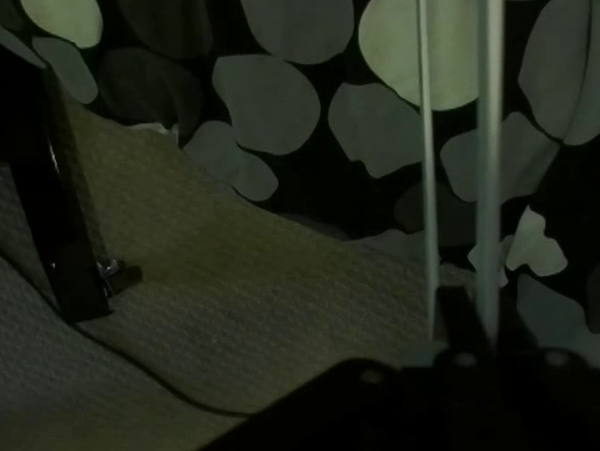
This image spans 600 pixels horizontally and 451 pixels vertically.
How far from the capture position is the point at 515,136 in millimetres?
420

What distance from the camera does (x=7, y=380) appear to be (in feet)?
4.120

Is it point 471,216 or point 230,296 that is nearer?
point 471,216

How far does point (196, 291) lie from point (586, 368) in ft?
3.649

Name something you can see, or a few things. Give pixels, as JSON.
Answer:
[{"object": "hanger", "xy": [492, 114]}]

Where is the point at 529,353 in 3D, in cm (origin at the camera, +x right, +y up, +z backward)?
(4.6, -2.6, -12.8)

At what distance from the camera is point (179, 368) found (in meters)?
1.225

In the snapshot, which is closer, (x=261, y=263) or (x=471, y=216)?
(x=471, y=216)

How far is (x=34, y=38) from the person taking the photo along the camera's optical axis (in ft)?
1.488

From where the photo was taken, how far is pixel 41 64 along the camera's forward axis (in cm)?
50.8

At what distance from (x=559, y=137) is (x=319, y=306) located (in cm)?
81.9

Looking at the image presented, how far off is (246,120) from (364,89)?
0.089m

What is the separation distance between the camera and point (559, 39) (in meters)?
0.372

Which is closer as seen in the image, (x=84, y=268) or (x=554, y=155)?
(x=554, y=155)

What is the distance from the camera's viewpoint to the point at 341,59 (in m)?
0.440

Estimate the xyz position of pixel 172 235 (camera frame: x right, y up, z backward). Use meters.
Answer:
(-0.223, -0.019, -1.192)

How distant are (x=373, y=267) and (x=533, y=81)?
80.0 centimetres

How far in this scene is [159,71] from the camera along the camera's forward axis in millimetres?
452
